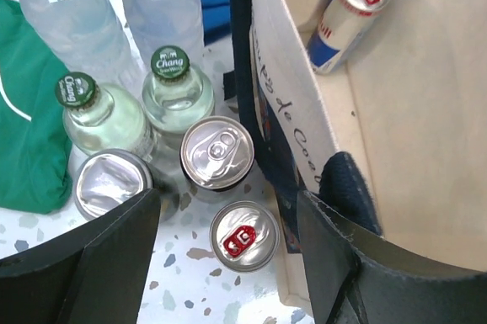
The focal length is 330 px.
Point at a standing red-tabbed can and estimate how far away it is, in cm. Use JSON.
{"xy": [243, 237], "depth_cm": 24.1}
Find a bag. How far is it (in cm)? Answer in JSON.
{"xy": [442, 149], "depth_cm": 27.9}
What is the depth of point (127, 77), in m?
0.348
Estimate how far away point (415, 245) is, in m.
0.318
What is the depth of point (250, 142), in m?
0.247
